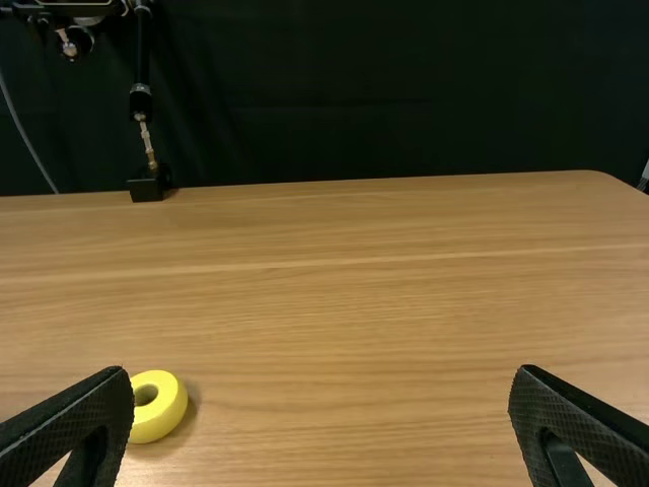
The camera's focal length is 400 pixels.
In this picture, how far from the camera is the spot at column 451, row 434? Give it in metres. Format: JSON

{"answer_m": 0.247}

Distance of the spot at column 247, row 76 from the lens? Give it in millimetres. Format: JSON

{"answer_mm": 645}

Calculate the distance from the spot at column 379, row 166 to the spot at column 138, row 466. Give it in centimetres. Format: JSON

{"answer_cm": 60.8}

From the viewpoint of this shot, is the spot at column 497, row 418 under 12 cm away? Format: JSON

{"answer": false}

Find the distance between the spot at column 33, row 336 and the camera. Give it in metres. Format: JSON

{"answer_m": 0.339}

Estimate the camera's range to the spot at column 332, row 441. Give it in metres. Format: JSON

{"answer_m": 0.246}

